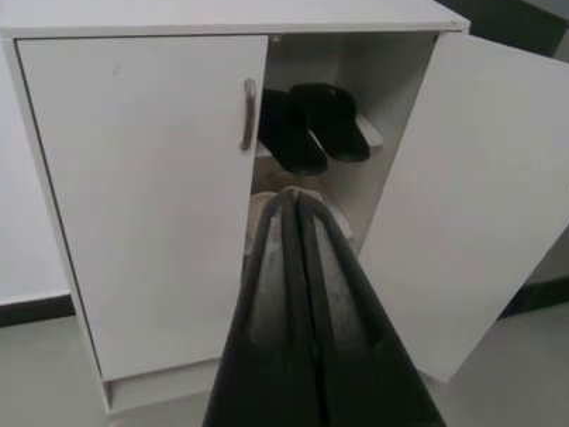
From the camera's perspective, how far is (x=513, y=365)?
47.90 inches

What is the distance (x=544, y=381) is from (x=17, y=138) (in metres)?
1.33

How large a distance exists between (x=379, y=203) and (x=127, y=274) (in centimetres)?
41.1

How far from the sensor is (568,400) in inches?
46.81

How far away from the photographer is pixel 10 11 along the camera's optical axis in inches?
15.92

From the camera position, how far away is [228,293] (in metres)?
0.77

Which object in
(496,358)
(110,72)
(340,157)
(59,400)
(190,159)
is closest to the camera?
(110,72)

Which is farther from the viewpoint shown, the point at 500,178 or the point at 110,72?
the point at 500,178

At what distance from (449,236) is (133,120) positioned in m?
0.51

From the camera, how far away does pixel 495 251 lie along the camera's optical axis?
72.1 cm

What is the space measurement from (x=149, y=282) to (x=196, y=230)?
0.380 feet

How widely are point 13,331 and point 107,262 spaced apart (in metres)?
0.61

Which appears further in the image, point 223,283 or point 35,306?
point 35,306

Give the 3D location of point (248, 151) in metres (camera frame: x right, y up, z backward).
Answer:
(-0.046, 0.078, -0.581)

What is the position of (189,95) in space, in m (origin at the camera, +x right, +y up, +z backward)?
(-0.104, 0.128, -0.499)

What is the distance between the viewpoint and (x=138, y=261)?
2.084ft

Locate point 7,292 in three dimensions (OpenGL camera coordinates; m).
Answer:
(-0.618, -0.176, -0.985)

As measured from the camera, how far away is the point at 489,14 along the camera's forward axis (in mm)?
768

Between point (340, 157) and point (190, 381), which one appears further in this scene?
point (190, 381)

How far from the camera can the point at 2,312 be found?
1.01 metres

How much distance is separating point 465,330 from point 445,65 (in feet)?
1.55

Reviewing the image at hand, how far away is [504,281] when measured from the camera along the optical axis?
741mm

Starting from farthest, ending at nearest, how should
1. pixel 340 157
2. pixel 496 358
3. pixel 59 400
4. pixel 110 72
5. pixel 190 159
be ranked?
pixel 496 358 → pixel 59 400 → pixel 340 157 → pixel 190 159 → pixel 110 72
